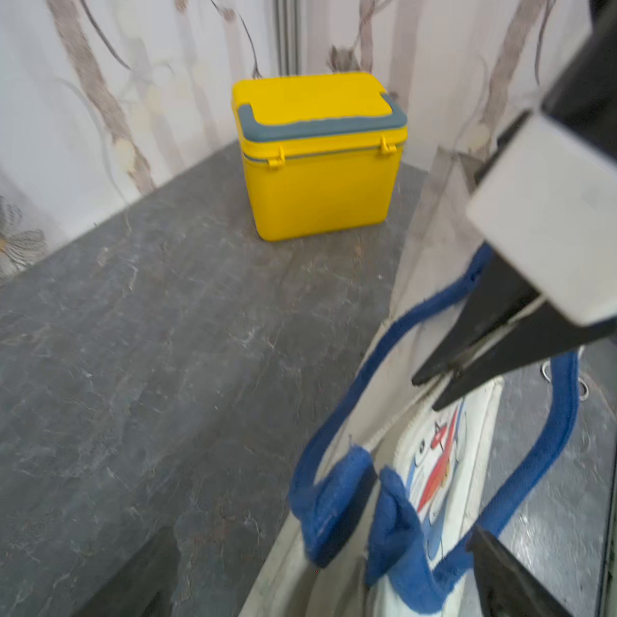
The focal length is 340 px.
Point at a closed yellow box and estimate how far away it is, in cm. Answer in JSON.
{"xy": [315, 155], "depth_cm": 39.4}
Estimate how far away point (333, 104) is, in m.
0.420
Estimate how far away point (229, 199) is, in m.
0.500
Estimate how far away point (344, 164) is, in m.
0.411
